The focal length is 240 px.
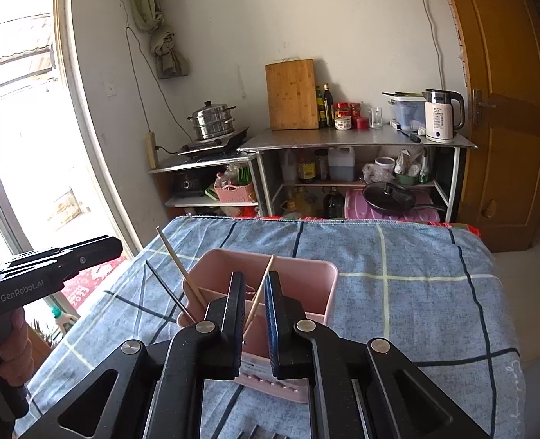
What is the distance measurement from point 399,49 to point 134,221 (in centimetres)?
194.4

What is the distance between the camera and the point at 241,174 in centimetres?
131.0

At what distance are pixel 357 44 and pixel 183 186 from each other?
4.769 ft

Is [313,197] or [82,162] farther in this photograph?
[313,197]

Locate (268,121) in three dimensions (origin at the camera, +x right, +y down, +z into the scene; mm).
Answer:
(-5, -655, 1517)

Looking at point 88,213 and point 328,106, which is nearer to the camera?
point 328,106

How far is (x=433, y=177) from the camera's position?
1230mm

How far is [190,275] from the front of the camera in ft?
0.80

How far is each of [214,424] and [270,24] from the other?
5.731 feet

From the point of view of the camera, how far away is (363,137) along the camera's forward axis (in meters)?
1.08

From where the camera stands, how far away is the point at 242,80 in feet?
4.62

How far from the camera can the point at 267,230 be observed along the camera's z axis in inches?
20.99

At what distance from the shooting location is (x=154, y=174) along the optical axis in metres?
1.42

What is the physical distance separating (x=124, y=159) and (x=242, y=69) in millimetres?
949

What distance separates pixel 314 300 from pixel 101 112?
142.6 centimetres

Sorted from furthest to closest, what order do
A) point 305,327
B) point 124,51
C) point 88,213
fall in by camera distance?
point 88,213 > point 124,51 > point 305,327

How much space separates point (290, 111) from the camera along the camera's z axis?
137.8 centimetres

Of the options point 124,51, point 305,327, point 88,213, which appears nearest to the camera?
point 305,327

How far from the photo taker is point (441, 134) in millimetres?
833

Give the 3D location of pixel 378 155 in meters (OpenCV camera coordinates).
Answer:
(0.700, -0.407, 1.395)

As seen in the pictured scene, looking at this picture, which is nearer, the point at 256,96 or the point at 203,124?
the point at 203,124

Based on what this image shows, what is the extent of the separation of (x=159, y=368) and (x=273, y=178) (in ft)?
4.47

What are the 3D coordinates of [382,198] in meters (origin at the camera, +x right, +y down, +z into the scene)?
(0.587, -0.109, 1.160)
